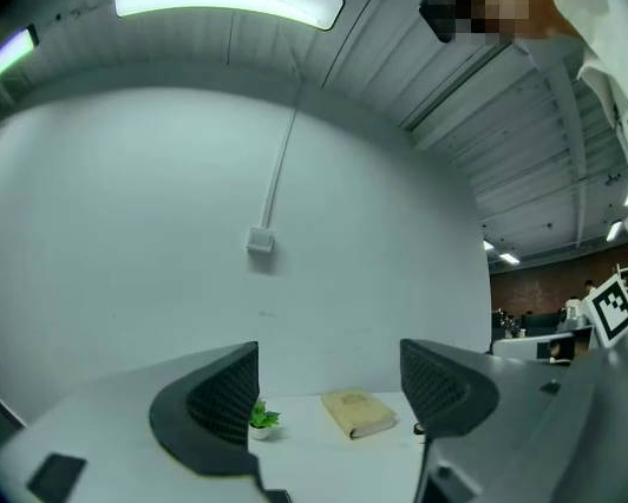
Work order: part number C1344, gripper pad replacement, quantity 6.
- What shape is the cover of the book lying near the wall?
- The book's cover is rectangular.
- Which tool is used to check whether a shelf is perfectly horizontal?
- A spirit level
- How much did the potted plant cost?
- Can't tell from the photo
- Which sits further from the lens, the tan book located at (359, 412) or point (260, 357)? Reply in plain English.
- Point (260, 357), I'd say.
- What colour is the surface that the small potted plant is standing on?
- White
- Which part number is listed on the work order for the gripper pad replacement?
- The part number listed is C1344.
